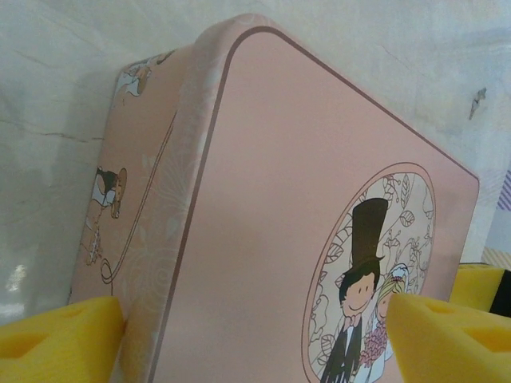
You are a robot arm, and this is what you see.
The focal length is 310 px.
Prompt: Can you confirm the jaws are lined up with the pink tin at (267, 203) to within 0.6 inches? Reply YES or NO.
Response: NO

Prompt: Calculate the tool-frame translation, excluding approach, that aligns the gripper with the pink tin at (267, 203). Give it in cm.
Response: right by 0.4 centimetres; up by 2.8 centimetres

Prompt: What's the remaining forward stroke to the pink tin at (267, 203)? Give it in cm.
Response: about 1.6 centimetres

